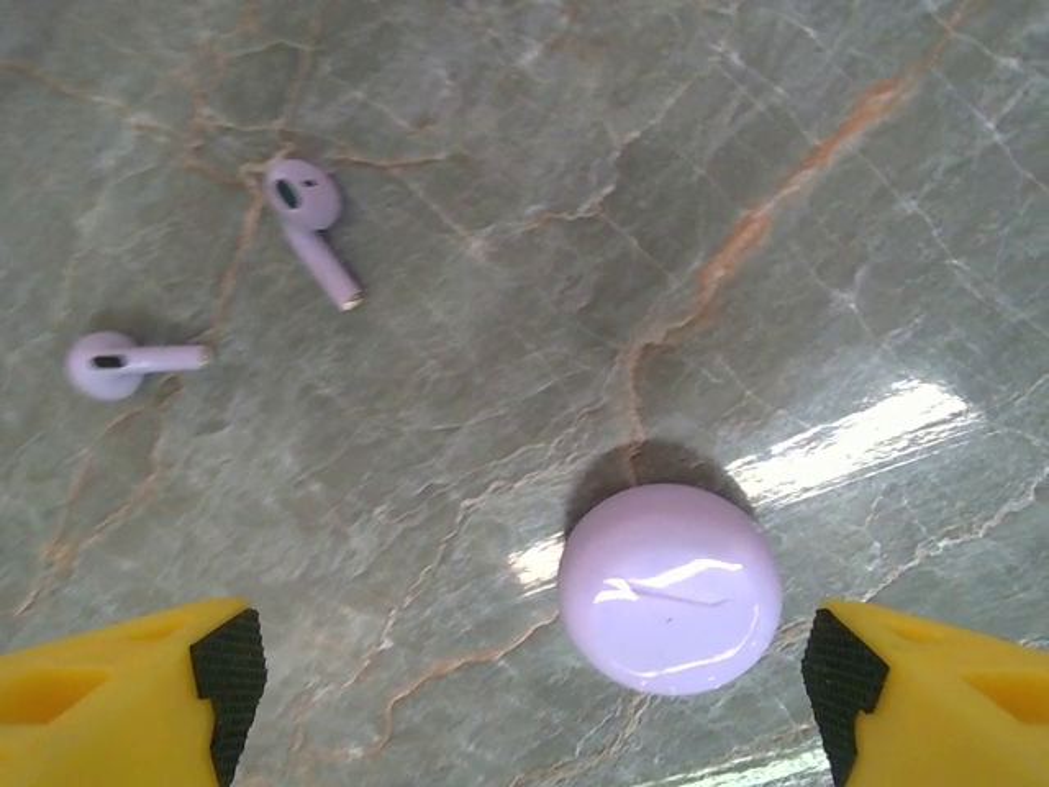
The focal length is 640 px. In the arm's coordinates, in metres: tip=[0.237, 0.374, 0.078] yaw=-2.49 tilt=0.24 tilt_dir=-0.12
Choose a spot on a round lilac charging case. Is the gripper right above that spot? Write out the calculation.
Round lilac charging case: at (667, 581)
Going straight down, the gripper lands at: (577, 465)
Gap right in the image ≈ 0.022 m
Gap up in the image ≈ -0.018 m
Image right, in the arm's axes = (cos(yaw), sin(yaw)) = (cos(-2.49), sin(-2.49)) = (-0.795, -0.606)
Image up, in the arm's axes = (-sin(yaw), cos(yaw)) = (0.606, -0.795)
Move = gap right × image right + gap up × image up = 0.022 × (-0.795, -0.606) + (-0.018) × (0.606, -0.795) = (-0.028, 0.001) m
Target = tip + move = (0.237, 0.374) + (-0.028, 0.001) = (0.209, 0.375) m
Length of the move = √((-0.028)² + 0.001²) = 0.028 m
Lined up (within 0.02 m)? 0.028 ≥ 0.02, so no
